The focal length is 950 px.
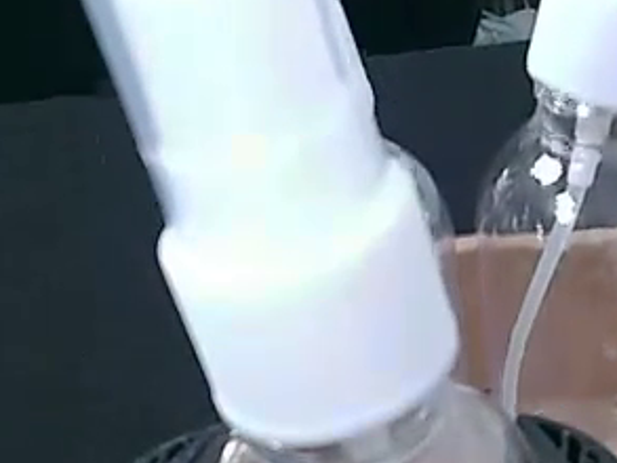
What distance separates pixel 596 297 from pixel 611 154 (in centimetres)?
2.7

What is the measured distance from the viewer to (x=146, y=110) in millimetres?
80

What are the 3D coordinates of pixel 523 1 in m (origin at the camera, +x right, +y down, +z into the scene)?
(0.319, -0.341, 1.434)

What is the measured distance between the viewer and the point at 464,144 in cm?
30.6

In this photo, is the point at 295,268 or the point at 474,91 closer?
the point at 295,268

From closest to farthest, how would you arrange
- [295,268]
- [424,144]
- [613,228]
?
1. [295,268]
2. [613,228]
3. [424,144]

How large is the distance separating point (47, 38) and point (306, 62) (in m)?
0.698

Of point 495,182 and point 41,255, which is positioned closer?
point 495,182

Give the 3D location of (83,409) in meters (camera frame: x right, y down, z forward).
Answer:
(-0.059, 0.047, 0.258)

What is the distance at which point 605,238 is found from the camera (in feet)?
0.490

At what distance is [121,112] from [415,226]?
288mm

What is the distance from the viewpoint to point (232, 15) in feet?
0.242

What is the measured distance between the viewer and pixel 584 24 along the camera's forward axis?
0.425ft

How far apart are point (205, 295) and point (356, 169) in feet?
0.057

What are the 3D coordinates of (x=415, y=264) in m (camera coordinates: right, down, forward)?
(0.010, 0.003, 0.088)

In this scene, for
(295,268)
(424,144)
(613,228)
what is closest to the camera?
(295,268)

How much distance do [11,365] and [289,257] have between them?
0.705 ft

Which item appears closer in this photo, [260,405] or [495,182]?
[260,405]

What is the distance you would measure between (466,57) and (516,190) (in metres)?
0.198

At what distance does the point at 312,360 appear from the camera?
0.281ft

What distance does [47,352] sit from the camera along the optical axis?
278 millimetres

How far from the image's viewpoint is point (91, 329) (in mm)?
281

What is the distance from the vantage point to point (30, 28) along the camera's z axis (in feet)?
2.399
